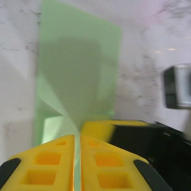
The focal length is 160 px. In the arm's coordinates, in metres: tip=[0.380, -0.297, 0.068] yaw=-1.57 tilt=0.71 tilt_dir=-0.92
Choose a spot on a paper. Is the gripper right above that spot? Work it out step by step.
Paper: pixel (76, 59)
Going straight down, the gripper lands at: (42, 121)
Offset right in the picture ≈ 0.037 m
Offset up in the picture ≈ 0.057 m
Picture right, in the arm's axes = (cos(yaw), sin(yaw)) = (cos(-1.57), sin(-1.57)) = (0.001, -1.000)
Picture up, in the arm's axes = (-sin(yaw), cos(yaw)) = (1.000, 0.001)
Move = offset right · picture right + offset up · picture up = 0.037 · (0.001, -1.000) + 0.057 · (1.000, 0.001) = (0.057, -0.037) m
Goal = tip + move = (0.380, -0.297) + (0.057, -0.037) = (0.437, -0.334) m
Distance to move = √(0.057² + (-0.037)²) = 0.068 m
Lined up (within 0.02 m)? 0.068 ≥ 0.02, so no
